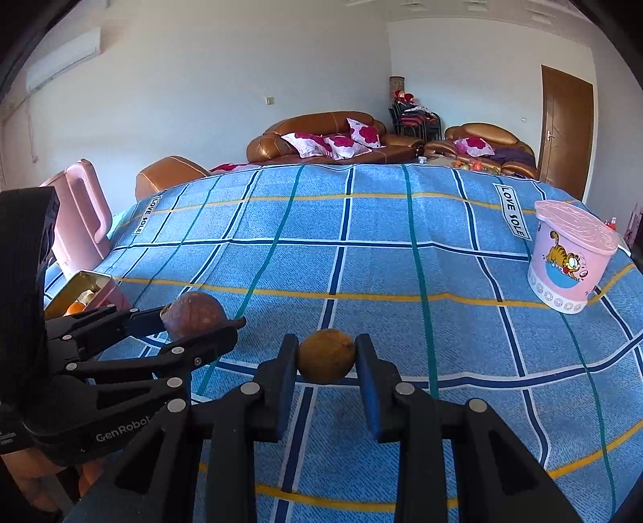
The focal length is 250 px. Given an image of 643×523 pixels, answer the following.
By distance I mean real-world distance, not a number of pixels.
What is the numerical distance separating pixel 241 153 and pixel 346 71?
198.6cm

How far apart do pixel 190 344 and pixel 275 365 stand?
2.43 inches

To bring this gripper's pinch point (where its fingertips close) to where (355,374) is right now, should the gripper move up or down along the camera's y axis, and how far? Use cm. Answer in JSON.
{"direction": "down", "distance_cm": 2.6}

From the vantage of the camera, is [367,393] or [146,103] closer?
[367,393]

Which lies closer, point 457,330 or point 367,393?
point 367,393

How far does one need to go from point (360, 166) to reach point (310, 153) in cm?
192.9

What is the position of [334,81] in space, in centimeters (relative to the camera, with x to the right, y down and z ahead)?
(12.7, -259.6, 252.7)

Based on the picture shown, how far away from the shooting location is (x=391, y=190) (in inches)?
11.73

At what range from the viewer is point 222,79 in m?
1.697

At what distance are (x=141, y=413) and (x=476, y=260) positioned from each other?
0.293m

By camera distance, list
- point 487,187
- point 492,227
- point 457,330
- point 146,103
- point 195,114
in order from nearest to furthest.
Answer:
point 457,330 → point 492,227 → point 487,187 → point 146,103 → point 195,114

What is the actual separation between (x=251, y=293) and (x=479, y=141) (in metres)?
3.393

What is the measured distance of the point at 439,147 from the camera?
8.474 ft

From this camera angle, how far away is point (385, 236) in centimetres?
26.7

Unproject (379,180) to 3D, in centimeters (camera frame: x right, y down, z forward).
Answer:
(7.4, -13.1, 31.2)

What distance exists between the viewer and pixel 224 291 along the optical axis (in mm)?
230

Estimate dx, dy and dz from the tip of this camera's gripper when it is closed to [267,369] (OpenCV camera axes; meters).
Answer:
(-0.023, -0.001, -0.041)

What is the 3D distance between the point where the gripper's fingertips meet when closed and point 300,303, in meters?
0.083

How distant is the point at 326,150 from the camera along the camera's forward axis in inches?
81.84

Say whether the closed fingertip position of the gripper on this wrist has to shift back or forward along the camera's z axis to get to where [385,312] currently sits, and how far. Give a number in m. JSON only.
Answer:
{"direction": "forward", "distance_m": 0.059}

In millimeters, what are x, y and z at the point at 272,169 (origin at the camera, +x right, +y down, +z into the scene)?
(-83, -172, 362)

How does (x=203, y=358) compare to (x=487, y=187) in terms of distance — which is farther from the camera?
(x=487, y=187)

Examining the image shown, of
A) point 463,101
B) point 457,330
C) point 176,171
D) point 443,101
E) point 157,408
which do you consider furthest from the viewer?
point 443,101

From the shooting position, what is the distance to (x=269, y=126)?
2309mm

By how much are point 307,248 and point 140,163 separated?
91.03 inches

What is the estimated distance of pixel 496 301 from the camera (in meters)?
0.182

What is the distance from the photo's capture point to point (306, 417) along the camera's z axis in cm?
13.1
